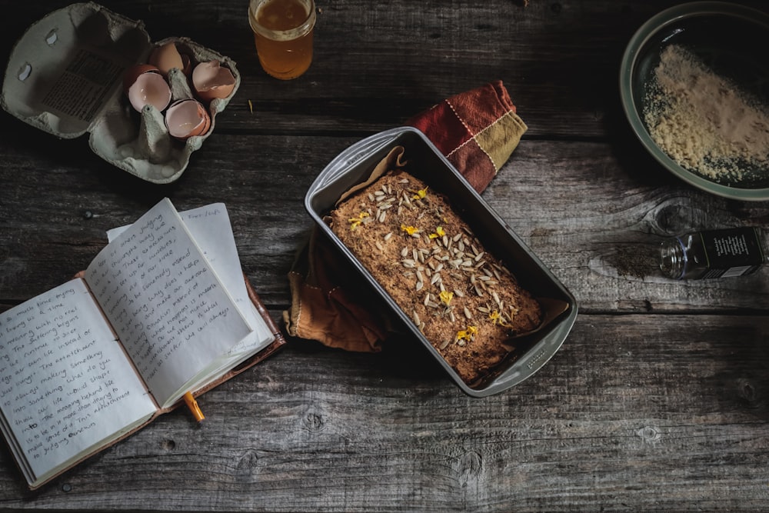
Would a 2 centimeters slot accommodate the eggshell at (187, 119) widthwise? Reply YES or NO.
NO
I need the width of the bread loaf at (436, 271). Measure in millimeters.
96
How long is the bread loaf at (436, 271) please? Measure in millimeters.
206
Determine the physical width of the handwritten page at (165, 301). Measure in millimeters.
110
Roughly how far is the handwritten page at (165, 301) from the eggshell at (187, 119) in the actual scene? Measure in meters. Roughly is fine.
0.19
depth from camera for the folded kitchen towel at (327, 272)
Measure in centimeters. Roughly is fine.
101
